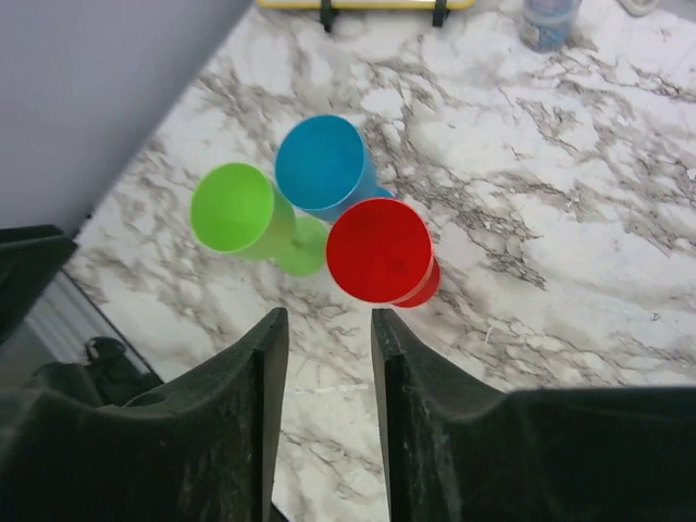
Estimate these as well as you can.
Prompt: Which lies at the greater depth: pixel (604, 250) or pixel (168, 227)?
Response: Pixel (168, 227)

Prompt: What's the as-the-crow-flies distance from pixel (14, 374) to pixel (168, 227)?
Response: Approximately 0.319 metres

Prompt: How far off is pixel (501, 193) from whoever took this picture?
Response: Approximately 0.476 metres

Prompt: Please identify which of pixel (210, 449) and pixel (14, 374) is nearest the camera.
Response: Pixel (210, 449)

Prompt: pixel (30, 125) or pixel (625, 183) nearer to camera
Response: Pixel (625, 183)

